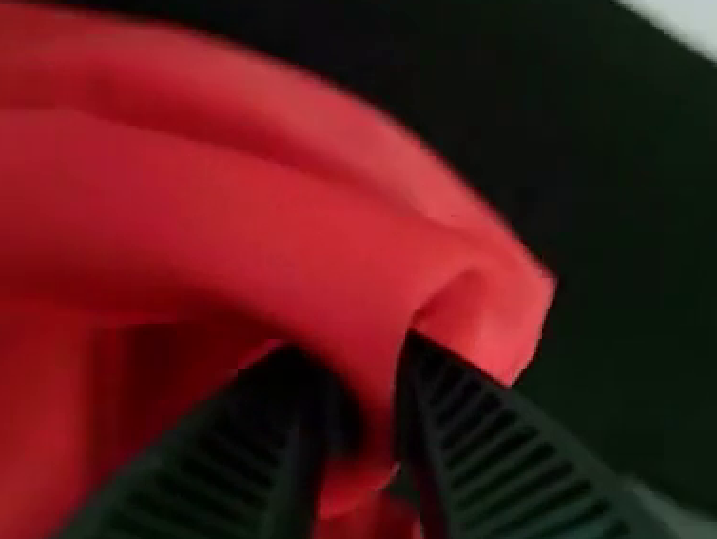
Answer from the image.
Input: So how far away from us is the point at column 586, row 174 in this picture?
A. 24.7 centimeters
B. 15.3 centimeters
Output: A
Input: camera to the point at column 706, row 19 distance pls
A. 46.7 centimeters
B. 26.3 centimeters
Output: B
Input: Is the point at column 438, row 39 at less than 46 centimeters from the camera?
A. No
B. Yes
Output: B
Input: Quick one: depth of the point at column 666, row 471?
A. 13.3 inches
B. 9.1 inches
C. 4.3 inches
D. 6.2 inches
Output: B
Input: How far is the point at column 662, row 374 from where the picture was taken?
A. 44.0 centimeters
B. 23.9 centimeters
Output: B
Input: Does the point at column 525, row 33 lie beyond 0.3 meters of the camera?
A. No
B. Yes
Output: A
